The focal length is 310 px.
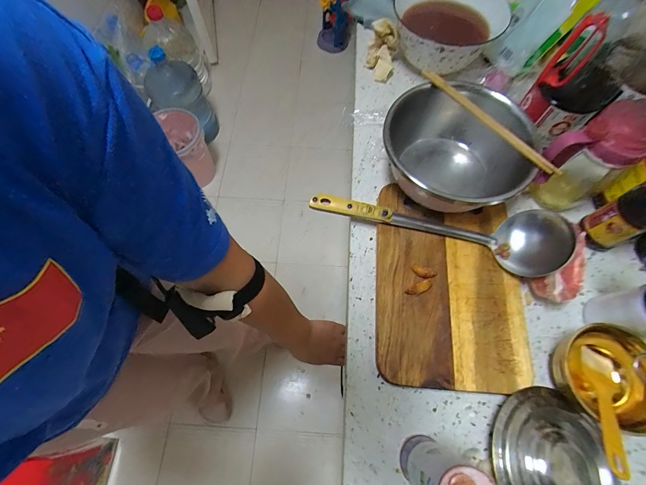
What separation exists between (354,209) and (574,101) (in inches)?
14.61

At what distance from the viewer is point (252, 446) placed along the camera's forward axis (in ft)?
3.39

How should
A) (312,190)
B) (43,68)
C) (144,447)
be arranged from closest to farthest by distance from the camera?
(43,68) < (144,447) < (312,190)

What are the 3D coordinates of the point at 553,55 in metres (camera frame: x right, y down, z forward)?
(0.359, -0.292, 0.485)

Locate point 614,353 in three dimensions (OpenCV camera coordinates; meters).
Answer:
(0.356, 0.136, 0.379)

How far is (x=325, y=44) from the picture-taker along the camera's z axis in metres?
1.92

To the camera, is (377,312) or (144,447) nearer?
(377,312)

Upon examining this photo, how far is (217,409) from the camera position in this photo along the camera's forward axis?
1082 millimetres

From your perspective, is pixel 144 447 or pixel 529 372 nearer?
pixel 529 372

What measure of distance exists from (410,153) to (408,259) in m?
0.20

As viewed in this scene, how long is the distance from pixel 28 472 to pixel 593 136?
4.304 ft

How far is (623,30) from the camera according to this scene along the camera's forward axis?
14.93 inches

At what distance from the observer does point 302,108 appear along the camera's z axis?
2.11 meters

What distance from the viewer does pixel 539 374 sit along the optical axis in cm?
41.3

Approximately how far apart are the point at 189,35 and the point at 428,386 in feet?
6.92

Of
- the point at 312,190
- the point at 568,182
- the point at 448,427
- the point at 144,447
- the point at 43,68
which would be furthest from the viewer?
the point at 312,190

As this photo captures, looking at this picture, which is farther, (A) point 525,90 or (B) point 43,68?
(A) point 525,90

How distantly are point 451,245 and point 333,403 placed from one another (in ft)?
2.83

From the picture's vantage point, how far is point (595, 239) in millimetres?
452

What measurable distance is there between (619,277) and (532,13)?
459 millimetres

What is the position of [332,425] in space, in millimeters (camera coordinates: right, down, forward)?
(31, 627, 1069)

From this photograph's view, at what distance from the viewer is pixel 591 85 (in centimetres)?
43.8

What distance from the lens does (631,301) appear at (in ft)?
1.26
